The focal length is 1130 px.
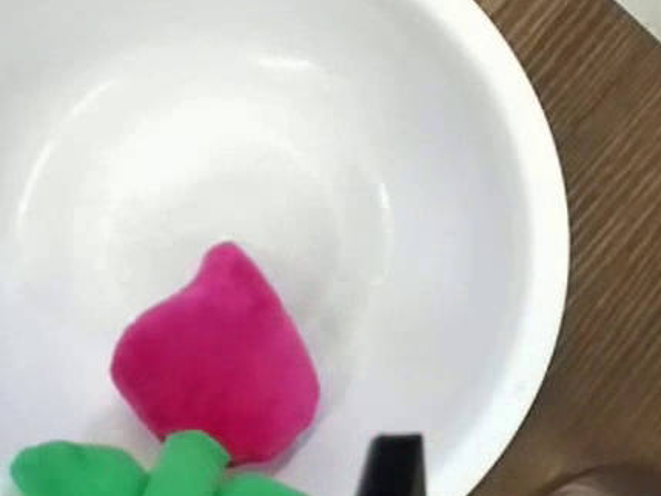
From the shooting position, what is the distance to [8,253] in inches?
15.34

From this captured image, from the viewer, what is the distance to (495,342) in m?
0.353

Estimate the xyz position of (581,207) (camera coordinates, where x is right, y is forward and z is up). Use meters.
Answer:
(0.093, 0.415, 0.016)

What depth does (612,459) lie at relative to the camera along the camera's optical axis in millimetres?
416

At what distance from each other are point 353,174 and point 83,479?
5.34 inches

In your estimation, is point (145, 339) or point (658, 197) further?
point (658, 197)

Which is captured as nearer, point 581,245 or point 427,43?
point 427,43

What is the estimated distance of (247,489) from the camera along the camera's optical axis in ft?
1.163

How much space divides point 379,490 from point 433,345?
0.241 m

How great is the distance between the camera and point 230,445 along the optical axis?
1.178 feet

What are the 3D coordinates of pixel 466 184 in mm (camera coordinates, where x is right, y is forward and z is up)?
(44, 366, 21)

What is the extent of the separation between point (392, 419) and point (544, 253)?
8.2 cm

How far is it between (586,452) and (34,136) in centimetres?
21.9

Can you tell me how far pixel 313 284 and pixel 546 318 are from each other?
0.096 meters

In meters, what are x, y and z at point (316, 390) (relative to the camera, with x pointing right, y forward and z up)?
(-0.004, 0.378, -0.047)

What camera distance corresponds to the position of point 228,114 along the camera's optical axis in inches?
15.64

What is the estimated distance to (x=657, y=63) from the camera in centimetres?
41.5

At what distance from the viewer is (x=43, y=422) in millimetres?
377

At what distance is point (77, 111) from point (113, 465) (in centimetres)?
11.6

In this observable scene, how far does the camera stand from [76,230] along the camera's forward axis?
1.310 feet

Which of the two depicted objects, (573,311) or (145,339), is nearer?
(145,339)
